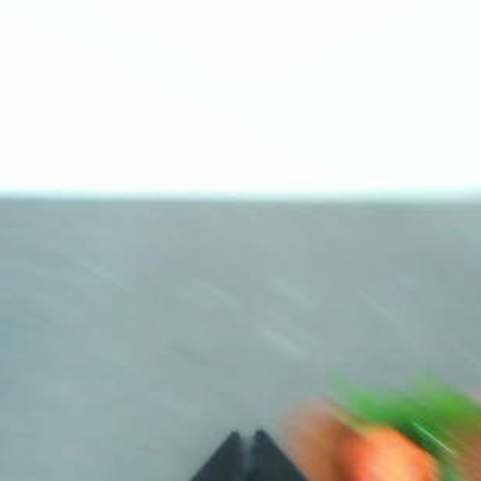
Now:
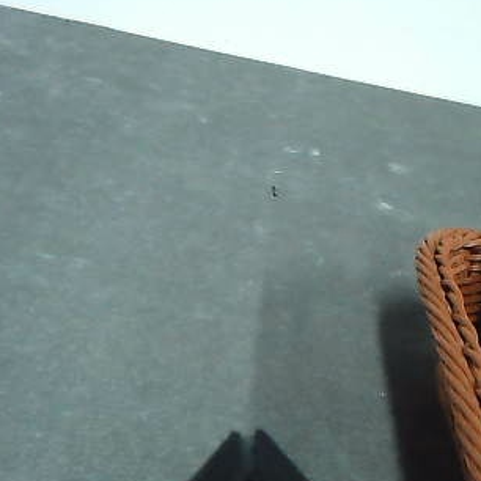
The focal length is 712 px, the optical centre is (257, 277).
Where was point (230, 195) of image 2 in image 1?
[157, 376]
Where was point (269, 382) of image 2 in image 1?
out of view
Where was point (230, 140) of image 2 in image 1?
[153, 310]
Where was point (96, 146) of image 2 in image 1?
[39, 351]
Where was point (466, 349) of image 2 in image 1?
out of view
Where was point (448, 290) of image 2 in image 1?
out of view
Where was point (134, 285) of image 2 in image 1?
out of view
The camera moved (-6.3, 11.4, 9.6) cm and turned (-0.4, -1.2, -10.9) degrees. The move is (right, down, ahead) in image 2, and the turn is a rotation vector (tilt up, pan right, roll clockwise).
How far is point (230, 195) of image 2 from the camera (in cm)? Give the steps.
In image 1: (157, 376)
Lens distortion: small
With the camera's turn undone = (157, 376) rotated by (0.4, 1.2, 10.9) degrees = (156, 351)
Parallax in y = 351 - 195 = 156 px
Pixels from centre = 351 - 277 = 74 px
Depth = (focal length * move down - pixels from centre * move ahead) / parallax = (712 * 11.4 - 74 * 9.6) / 156 = (8116.8 - 710.4) / 156 = 7406.4 / 156 = 47.5 cm
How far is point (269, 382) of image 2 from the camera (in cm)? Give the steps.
In image 1: out of view, so can't triangulate
Depth by eye: about 32.5 cm
